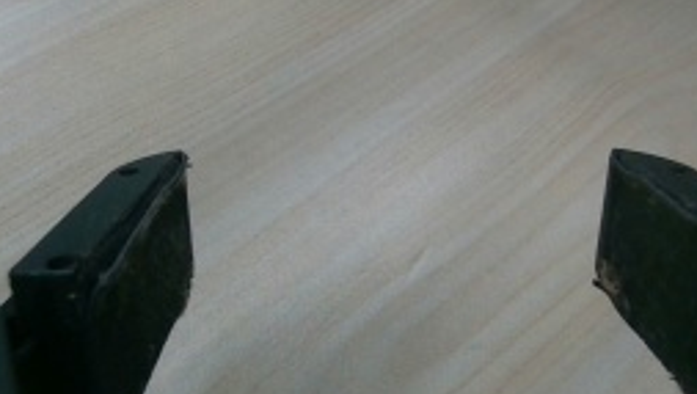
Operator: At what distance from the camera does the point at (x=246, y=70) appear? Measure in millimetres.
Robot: The camera is 165 millimetres from the point at (x=246, y=70).
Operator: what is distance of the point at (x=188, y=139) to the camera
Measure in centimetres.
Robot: The depth is 15.3 centimetres.
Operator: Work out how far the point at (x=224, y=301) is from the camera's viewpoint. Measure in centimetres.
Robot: Around 13.3 centimetres.
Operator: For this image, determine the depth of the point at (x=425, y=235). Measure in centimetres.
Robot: 14.5 centimetres.
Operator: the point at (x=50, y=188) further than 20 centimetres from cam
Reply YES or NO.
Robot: NO
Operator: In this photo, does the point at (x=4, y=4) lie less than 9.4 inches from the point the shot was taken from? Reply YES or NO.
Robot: YES
